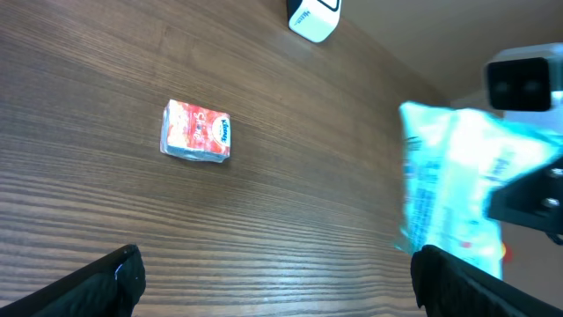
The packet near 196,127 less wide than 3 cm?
No

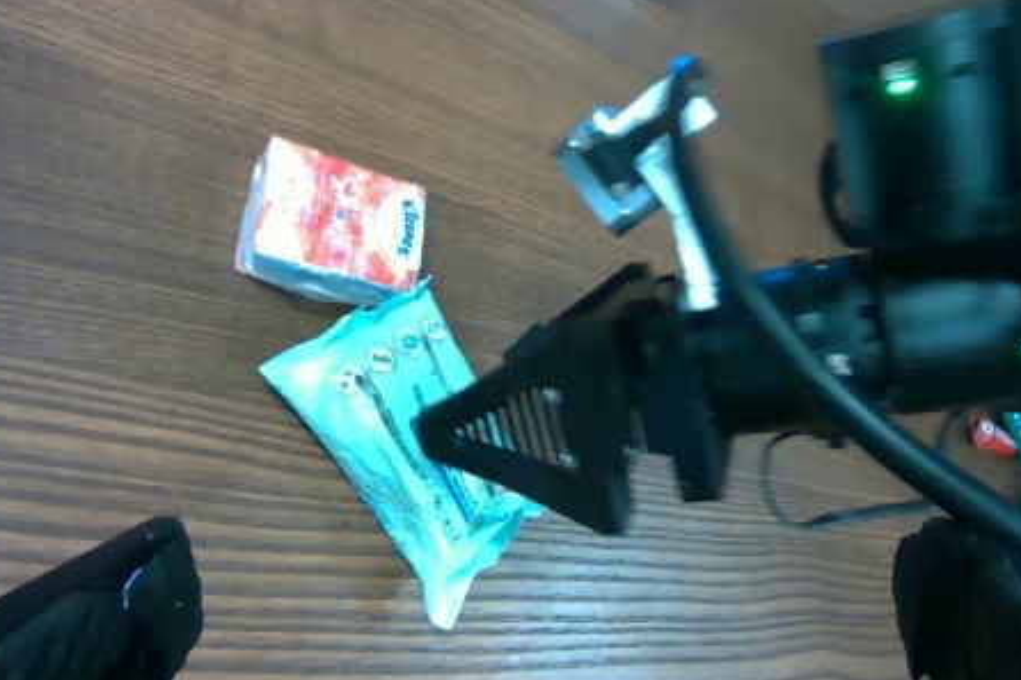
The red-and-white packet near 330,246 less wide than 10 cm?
Yes

